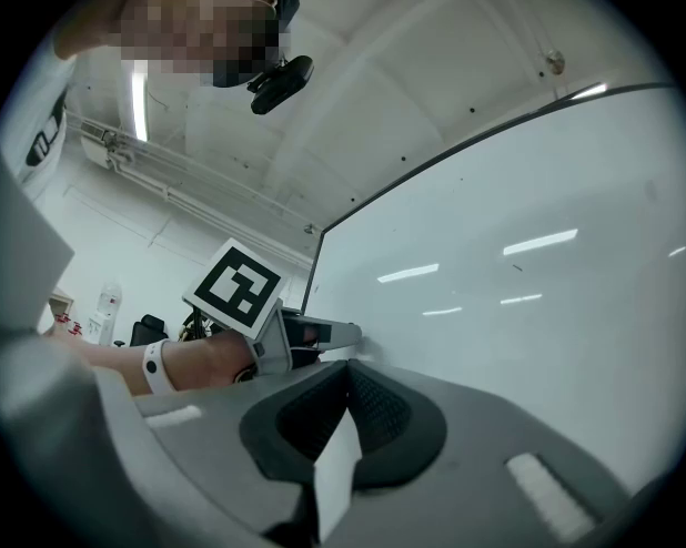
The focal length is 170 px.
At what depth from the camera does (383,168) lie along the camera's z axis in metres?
2.223

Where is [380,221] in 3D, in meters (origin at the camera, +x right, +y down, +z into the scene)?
(0.076, -0.108, 0.330)

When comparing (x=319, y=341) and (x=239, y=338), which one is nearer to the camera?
(x=239, y=338)

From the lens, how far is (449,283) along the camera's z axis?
176mm

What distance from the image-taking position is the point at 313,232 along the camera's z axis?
2.338m

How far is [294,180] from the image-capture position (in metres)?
2.604

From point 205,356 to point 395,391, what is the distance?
0.146 m

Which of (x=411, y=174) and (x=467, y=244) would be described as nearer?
(x=467, y=244)

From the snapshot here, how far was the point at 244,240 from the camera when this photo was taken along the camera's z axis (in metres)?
2.530

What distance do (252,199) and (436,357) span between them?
10.720ft

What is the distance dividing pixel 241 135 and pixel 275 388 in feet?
10.492

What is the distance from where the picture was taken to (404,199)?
300 mm

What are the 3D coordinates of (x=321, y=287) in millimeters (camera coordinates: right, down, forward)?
(-52, 33, 398)

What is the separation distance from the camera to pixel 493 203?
0.161m

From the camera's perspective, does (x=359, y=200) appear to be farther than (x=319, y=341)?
Yes

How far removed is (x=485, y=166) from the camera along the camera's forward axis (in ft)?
0.597

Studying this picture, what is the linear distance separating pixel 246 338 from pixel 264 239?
9.150 feet

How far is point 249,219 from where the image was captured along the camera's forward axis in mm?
2600

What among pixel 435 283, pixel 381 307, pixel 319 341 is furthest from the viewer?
pixel 381 307

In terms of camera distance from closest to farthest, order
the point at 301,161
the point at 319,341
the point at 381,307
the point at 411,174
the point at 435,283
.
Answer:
the point at 319,341, the point at 435,283, the point at 381,307, the point at 411,174, the point at 301,161

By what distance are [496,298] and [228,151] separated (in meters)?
3.509

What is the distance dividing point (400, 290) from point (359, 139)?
2.512 metres

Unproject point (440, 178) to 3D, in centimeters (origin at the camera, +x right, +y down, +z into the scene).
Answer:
(17.0, -17.0, 24.8)
